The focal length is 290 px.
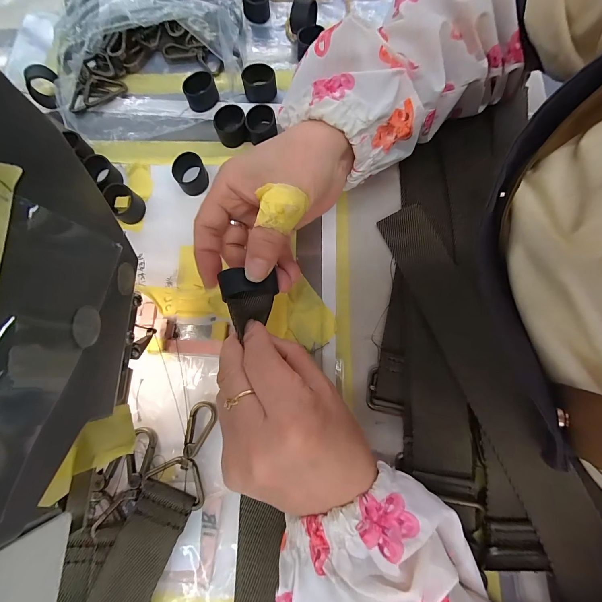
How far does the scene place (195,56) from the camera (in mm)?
296

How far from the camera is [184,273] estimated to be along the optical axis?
9.63 inches

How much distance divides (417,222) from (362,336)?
100mm

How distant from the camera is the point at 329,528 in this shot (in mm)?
140

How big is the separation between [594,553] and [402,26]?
33.4cm

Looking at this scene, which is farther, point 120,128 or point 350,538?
point 120,128

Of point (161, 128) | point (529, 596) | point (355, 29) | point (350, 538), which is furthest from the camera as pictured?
point (161, 128)

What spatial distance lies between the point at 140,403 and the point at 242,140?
0.772 feet

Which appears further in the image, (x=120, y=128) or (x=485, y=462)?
(x=120, y=128)

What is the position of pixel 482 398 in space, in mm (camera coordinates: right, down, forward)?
(113, 61, 183)

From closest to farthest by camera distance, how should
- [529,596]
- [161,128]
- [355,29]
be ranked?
[355,29] → [529,596] → [161,128]

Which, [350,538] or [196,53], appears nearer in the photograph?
[350,538]

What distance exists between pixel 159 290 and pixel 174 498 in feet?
0.489

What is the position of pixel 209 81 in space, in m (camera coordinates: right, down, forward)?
(-0.086, -0.206, 0.277)

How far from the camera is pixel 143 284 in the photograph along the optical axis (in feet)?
0.794

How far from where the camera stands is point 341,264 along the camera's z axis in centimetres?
24.2

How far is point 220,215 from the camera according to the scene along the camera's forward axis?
187 millimetres

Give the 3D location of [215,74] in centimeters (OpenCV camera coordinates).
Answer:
(-8.5, -22.7, 29.4)

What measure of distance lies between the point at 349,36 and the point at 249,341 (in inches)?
7.35

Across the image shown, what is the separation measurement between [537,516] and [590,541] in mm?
28

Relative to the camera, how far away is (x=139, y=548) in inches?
7.09

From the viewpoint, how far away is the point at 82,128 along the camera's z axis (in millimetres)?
279

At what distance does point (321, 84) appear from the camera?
6.97 inches
